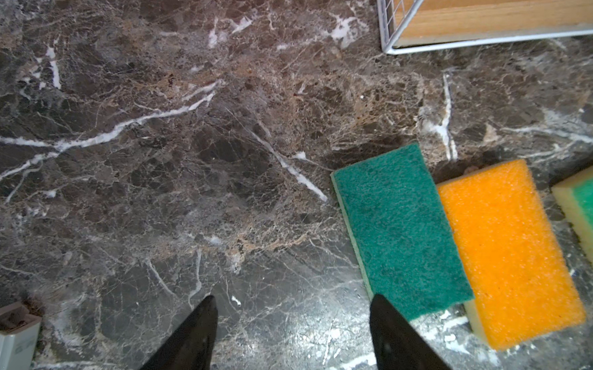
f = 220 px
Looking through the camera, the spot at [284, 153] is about 19.6 centimeters away.
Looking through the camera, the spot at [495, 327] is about 16.8 centimeters away.
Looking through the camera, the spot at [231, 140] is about 19.7 centimeters away.
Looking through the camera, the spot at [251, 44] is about 20.1 centimeters away.
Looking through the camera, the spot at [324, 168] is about 19.5 centimeters away.
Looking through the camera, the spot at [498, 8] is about 18.5 centimeters away.
